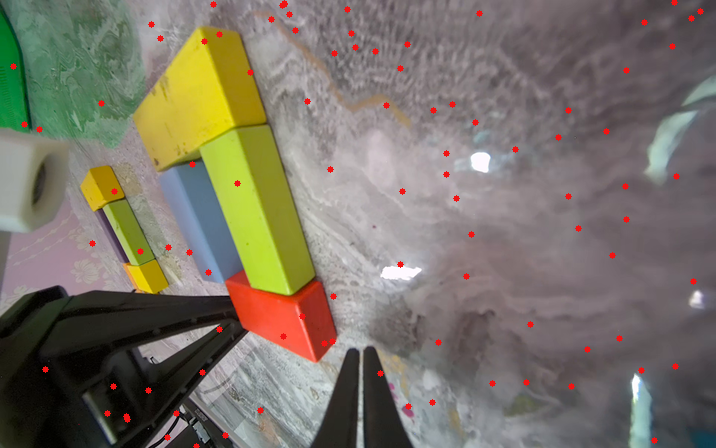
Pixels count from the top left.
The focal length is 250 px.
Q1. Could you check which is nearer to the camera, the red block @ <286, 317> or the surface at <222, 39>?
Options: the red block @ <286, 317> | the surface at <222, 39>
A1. the surface at <222, 39>

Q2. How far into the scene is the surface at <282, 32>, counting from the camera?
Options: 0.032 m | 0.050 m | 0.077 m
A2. 0.077 m

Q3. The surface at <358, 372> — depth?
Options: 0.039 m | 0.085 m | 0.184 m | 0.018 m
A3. 0.085 m

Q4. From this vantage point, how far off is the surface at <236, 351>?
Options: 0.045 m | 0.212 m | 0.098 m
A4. 0.212 m

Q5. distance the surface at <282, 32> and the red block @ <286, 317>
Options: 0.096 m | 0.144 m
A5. 0.096 m

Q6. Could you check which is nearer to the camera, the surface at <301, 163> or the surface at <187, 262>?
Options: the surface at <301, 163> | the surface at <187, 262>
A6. the surface at <301, 163>

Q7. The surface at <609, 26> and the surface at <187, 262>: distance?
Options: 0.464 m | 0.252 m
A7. 0.252 m

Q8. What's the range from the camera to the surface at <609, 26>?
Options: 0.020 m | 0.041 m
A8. 0.041 m

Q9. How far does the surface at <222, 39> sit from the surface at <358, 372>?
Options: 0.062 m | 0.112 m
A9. 0.112 m

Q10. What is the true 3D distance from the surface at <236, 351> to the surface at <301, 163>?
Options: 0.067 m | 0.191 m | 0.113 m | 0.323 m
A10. 0.191 m

